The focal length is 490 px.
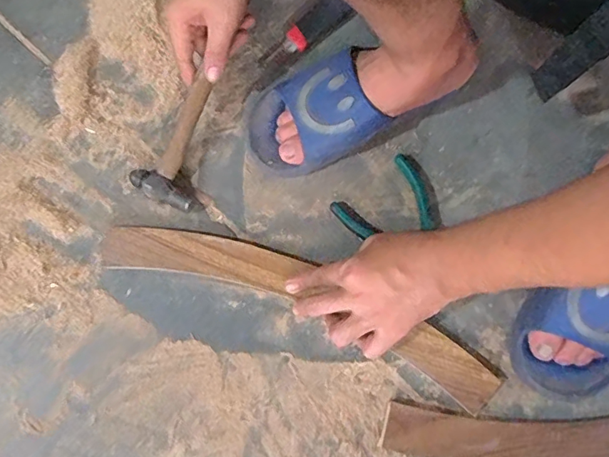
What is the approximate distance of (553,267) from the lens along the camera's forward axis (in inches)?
13.45

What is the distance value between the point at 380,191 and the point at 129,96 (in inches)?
12.85

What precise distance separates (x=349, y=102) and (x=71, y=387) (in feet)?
1.383

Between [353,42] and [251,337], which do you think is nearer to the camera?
[251,337]

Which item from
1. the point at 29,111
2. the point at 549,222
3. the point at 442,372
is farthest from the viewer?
the point at 29,111

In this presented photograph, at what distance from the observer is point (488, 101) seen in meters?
0.591

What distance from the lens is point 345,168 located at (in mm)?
571

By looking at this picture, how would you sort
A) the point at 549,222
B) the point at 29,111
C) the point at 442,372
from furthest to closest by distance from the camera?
the point at 29,111 → the point at 442,372 → the point at 549,222

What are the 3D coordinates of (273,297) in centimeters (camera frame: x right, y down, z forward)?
(-3.4, 7.5, 53.7)

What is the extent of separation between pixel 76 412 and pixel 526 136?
0.594 meters

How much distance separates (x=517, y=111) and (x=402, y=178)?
171 mm

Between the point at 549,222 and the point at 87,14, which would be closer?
the point at 549,222

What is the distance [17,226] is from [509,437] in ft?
1.898

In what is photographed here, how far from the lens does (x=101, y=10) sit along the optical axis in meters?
0.604

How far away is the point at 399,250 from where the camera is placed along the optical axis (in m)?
0.453

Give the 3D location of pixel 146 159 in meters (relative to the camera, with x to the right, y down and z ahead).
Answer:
(-0.187, -0.082, 0.570)

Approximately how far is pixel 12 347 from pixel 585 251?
0.547m

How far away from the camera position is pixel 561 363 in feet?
1.646

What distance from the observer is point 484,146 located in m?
0.580

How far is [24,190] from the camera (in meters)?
0.559

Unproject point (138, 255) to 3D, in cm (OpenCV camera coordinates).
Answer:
(-18.4, 3.0, 53.9)

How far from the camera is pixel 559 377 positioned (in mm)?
510

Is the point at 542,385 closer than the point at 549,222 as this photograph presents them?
No
